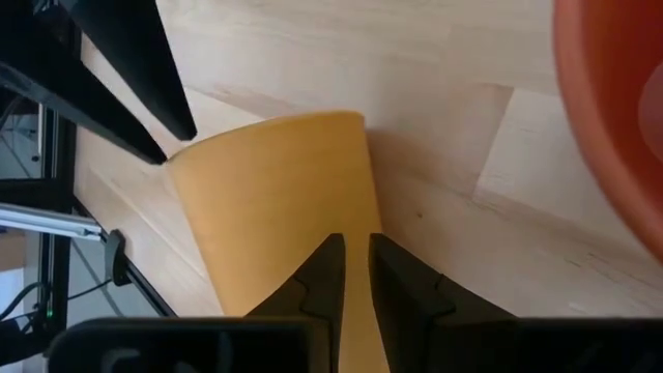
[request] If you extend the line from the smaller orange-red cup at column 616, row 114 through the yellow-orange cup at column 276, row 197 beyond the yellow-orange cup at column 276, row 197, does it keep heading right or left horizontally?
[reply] Left.
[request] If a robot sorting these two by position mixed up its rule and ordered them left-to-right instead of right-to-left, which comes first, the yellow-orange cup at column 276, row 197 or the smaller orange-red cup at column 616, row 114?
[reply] The yellow-orange cup.
